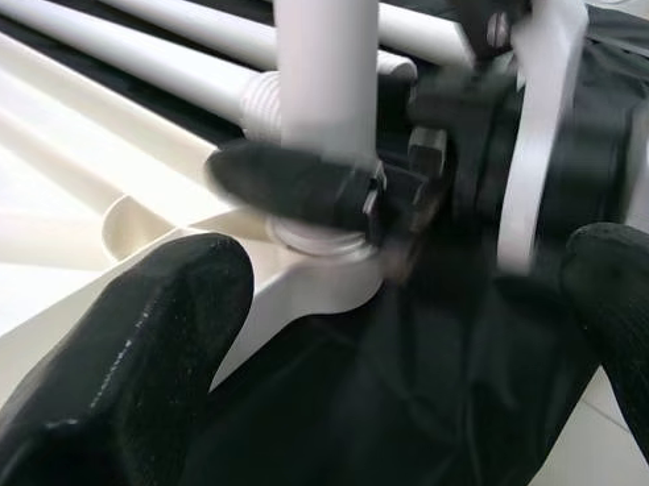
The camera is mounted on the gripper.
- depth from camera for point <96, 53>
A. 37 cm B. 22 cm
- A.
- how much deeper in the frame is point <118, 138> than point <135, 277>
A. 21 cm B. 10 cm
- A.
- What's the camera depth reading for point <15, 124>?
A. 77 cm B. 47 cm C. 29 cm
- C.
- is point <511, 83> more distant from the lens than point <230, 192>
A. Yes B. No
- B.
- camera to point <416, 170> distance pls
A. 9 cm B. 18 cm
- B.
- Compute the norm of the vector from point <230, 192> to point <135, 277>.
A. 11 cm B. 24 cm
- A.
